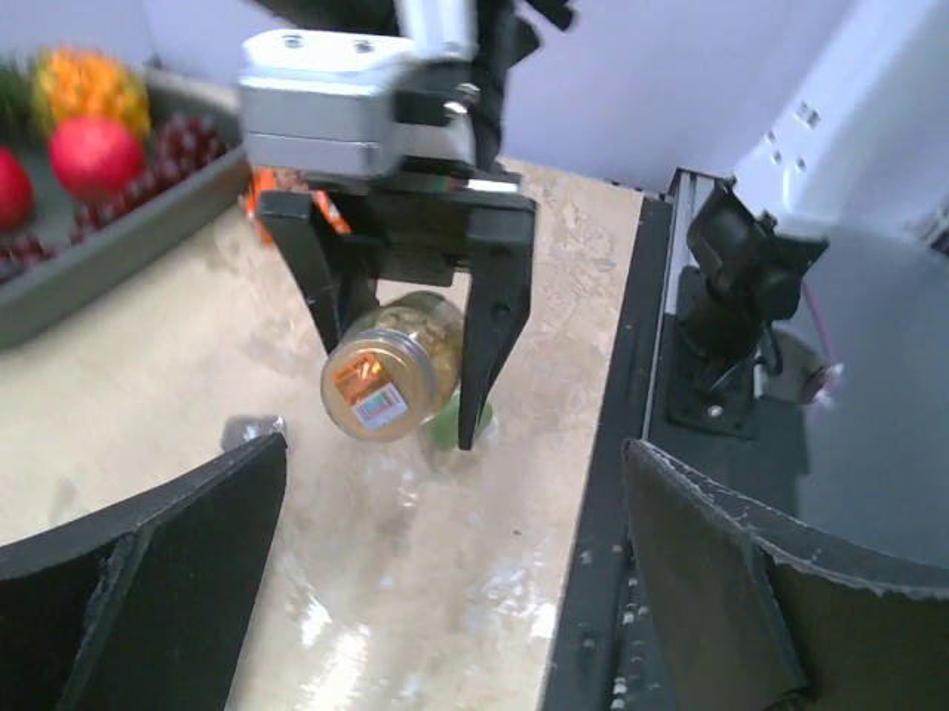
Query: What is the separation between the fingertips and the bottle @ <390, 378>?
Result: about 0.06 m
